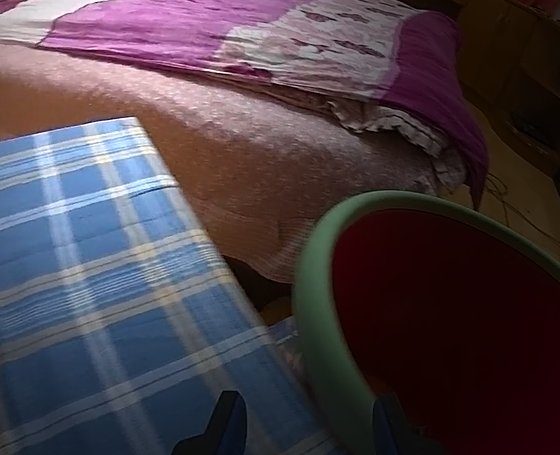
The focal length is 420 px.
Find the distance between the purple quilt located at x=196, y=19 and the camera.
It's roughly 0.746 m from the lens.
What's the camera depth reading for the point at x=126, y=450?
Its depth is about 0.161 m.
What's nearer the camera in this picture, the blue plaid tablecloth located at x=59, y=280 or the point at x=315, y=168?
I'd say the blue plaid tablecloth located at x=59, y=280.
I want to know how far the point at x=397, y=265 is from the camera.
Somewhere near 0.345 m.
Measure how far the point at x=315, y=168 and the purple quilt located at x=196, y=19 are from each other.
That's roughly 0.402 m.
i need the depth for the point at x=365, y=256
0.316 m, roughly.
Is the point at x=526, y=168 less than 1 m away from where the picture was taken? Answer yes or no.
No
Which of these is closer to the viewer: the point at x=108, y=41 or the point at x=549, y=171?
The point at x=108, y=41, I think.
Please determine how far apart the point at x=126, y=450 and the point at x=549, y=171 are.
My estimate is 2.487 m.
